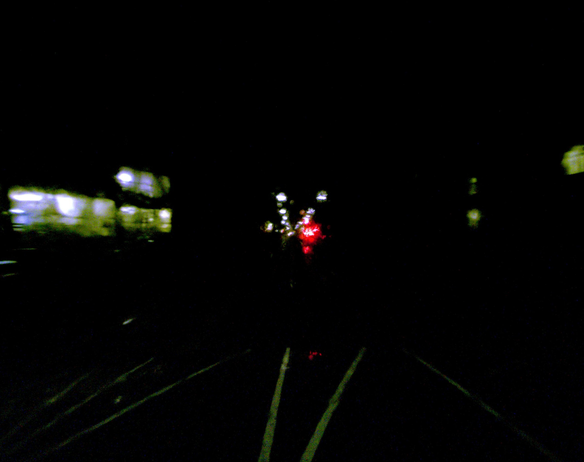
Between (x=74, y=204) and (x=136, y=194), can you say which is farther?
(x=136, y=194)

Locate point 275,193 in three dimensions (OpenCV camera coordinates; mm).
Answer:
(-1950, -4197, 25490)

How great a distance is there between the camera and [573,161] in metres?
17.3

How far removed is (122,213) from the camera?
16.4 metres

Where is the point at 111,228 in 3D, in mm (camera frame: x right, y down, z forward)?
(-12934, -163, 15875)

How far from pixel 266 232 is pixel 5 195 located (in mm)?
46845

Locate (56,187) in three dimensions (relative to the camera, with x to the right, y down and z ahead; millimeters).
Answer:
(-14122, -2553, 13263)

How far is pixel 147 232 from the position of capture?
1950 centimetres

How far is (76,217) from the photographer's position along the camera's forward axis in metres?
14.1

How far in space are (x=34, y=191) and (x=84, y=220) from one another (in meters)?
2.66

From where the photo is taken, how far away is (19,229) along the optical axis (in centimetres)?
1203

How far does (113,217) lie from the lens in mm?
16102

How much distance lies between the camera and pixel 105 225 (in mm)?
15972

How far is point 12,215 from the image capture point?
420 inches

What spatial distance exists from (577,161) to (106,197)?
32682 millimetres

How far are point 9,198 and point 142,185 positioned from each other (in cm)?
1141

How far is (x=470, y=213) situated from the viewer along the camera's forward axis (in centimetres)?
2507

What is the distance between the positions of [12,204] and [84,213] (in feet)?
12.5

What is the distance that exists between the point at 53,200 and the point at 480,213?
37198mm
